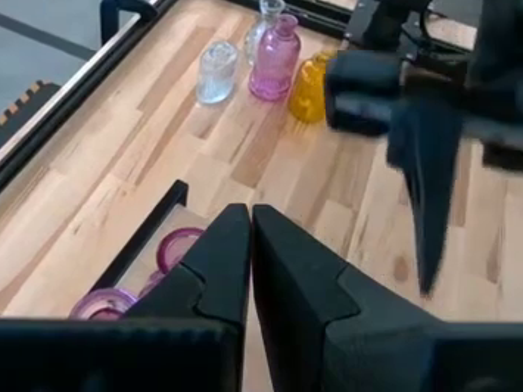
Would you be wrong to say the pale smooth wooden shelf board at (140, 139) is in neither the centre nor the right of the picture?

No

In photo terms, if a rope tied to the pale smooth wooden shelf board at (140, 139) is pulled rightwards, does the pale smooth wooden shelf board at (140, 139) move away from the centre or toward the centre?

Toward the centre

